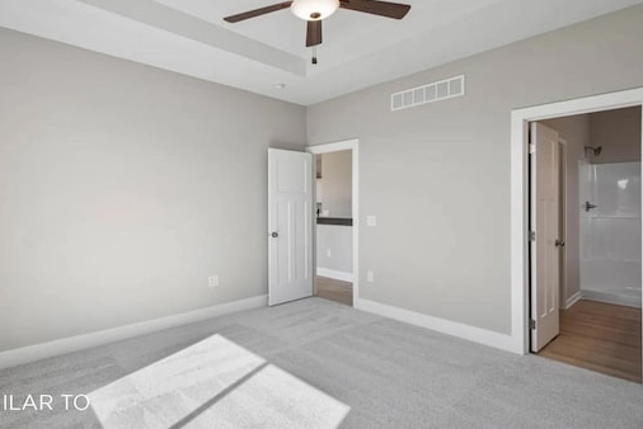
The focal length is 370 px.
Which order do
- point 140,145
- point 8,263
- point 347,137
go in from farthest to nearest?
point 347,137
point 140,145
point 8,263

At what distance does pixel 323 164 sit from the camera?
7197 millimetres

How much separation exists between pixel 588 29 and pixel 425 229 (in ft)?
6.96

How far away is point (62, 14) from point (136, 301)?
8.38 ft

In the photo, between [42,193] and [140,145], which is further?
[140,145]

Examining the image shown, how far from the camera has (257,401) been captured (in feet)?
7.97

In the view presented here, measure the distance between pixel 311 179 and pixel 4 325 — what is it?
12.1ft

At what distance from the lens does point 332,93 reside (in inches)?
183

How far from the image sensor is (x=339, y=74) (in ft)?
13.0

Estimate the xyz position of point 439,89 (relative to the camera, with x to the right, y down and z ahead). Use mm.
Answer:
(1180, -1283, 3846)

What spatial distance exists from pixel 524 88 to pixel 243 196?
10.1ft

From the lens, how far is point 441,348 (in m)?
3.47

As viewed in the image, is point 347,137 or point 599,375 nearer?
point 599,375

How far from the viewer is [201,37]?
3111 mm

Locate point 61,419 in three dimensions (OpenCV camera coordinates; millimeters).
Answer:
(-1561, 1227, 2129)

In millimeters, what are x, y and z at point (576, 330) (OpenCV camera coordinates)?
(2615, 1196, 4135)

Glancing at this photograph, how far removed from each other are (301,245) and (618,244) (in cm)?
453

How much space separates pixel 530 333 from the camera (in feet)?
11.4

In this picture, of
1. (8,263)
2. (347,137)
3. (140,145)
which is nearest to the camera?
(8,263)

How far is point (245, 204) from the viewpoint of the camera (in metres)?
4.50

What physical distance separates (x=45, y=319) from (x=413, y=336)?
3314 mm

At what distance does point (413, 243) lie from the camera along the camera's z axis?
13.5 ft

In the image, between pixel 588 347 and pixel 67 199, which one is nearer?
pixel 67 199
